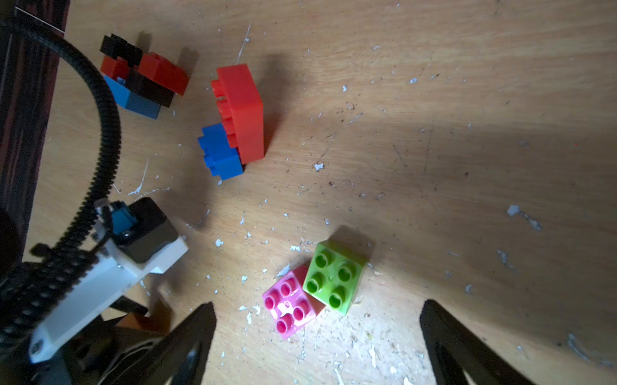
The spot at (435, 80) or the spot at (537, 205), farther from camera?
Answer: spot at (435, 80)
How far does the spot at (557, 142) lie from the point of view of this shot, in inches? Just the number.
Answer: 4.4
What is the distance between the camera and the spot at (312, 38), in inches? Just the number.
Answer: 6.9
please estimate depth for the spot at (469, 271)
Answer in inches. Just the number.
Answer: 4.8
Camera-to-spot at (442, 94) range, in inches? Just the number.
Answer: 5.3
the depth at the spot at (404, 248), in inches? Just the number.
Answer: 5.4
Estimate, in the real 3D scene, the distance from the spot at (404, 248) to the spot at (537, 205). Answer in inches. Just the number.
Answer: 2.7
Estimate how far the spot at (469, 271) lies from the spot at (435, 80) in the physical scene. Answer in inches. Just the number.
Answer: 4.3
